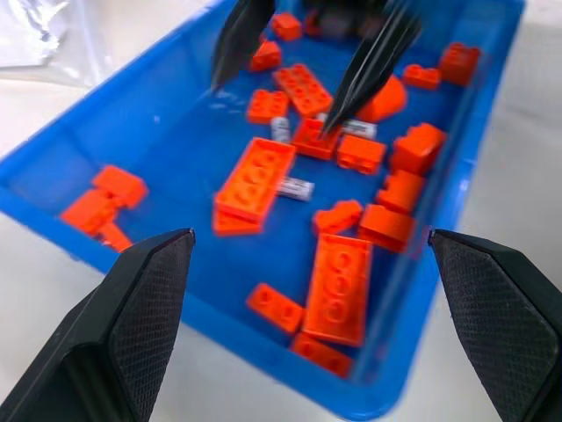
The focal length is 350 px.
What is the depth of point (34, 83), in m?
0.342
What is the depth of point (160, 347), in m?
0.075
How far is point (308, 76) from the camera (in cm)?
29.6
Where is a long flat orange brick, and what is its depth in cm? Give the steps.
Position in the image: (254, 178)
Edge pixels: (235, 168), (276, 189)
Size in the image = sqrt((276 - 235)^2 + (189 - 168)^2) = 46 px
Actual size: about 3.1 cm
Depth = focal length * actual size / size in the image = 350 * 3.1 / 46 = 23.6 cm
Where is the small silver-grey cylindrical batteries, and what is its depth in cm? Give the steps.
Position in the image: (295, 187)
Edge pixels: (280, 184), (312, 193)
Size in the image = sqrt((312 - 280)^2 + (193 - 184)^2) = 33 px
Actual size: about 2.3 cm
Depth = focal length * actual size / size in the image = 350 * 2.3 / 33 = 24.4 cm
